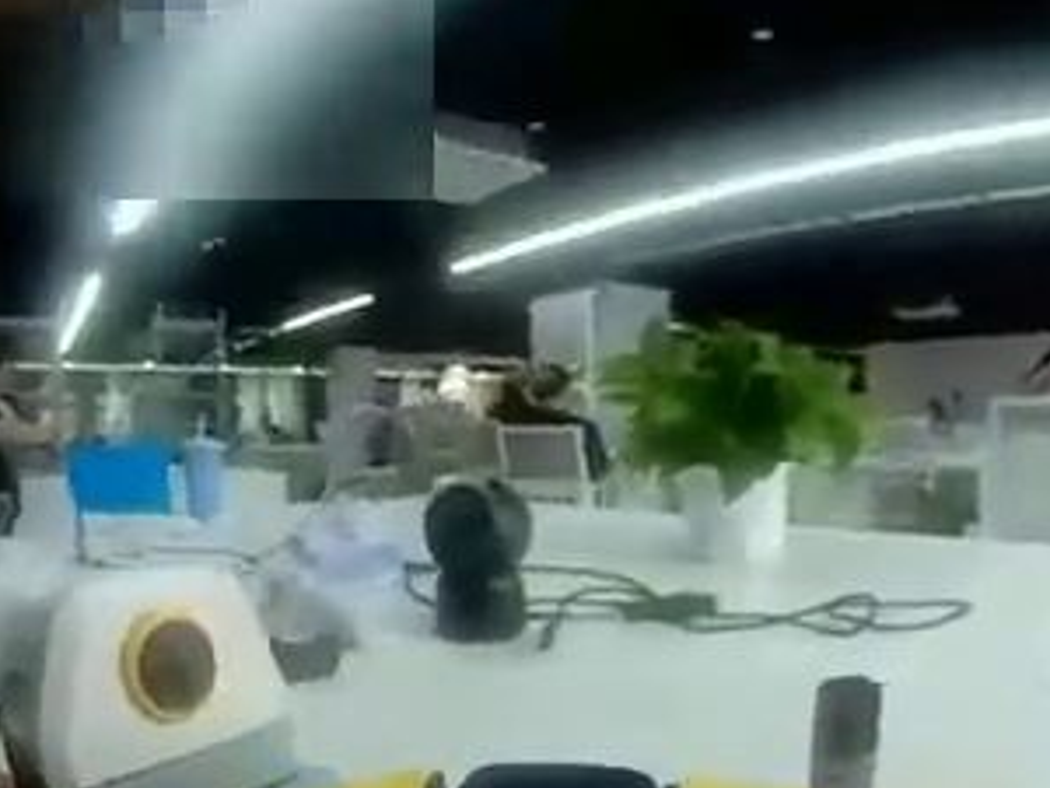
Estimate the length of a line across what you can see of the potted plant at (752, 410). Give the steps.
True size ≈ 23.7 cm
Edges: (671, 478), (819, 354)
Apparent size = √((819 − 671)² + (478 − 354)²) = 193 px
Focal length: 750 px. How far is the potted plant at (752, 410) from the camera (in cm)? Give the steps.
Depth = focal length × true size ÷ apparent size = 750 × 23.7 ÷ 193 = 92.1 cm
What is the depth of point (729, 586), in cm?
78.7
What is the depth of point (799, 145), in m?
3.665
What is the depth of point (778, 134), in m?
3.582
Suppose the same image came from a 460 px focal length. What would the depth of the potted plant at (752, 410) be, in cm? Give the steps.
Depth = focal length × true size ÷ apparent size = 460 × 23.7 ÷ 193 = 56.5 cm
